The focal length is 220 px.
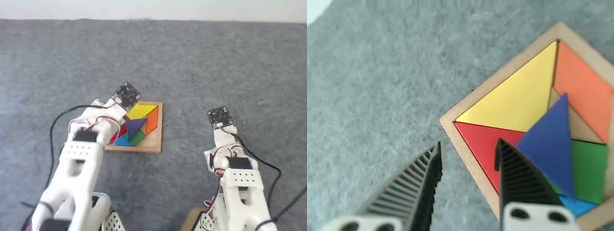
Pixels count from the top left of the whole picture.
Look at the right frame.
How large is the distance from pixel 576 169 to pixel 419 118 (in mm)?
131

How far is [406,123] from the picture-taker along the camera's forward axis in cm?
20.5

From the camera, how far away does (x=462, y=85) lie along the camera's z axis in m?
0.192

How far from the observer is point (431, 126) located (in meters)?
0.195

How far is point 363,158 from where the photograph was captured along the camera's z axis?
0.696ft

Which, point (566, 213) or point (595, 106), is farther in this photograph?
point (595, 106)

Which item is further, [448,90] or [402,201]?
[448,90]

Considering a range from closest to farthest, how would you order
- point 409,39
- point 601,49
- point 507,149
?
point 507,149 → point 601,49 → point 409,39

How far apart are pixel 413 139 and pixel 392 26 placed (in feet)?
0.407

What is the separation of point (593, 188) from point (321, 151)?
249 mm

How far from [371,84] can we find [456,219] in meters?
0.155

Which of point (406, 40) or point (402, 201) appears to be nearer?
point (402, 201)

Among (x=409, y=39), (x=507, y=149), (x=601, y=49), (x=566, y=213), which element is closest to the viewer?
(x=566, y=213)

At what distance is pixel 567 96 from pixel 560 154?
4.0 cm

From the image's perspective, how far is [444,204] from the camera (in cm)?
17.3

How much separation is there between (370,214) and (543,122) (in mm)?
123

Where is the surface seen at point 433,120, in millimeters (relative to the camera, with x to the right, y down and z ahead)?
(-19, 7, 197)

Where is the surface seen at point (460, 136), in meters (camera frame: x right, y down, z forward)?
(0.004, 0.019, 0.175)

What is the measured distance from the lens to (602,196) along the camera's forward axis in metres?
0.138

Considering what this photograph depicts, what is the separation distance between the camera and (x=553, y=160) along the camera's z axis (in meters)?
0.147

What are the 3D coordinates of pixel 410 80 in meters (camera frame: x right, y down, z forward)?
(-0.044, -0.032, 0.215)

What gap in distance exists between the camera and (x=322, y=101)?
0.249 m

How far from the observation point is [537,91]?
162mm
